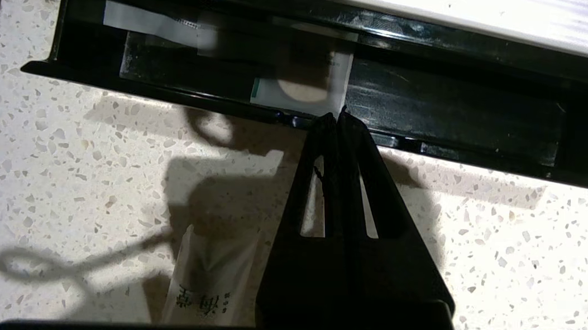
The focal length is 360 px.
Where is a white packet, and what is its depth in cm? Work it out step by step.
Location: (213, 263)
Opposite edges: (173, 271), (245, 286)
Size in the image = sqrt((245 - 173)**2 + (286 - 271)**2) = 74 px
Actual size ~ 3.1 cm
Depth = focal length * actual size / size in the image = 360 * 3.1 / 74 = 15.1 cm
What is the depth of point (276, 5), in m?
0.102
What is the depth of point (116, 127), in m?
0.163
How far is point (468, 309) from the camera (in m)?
0.166
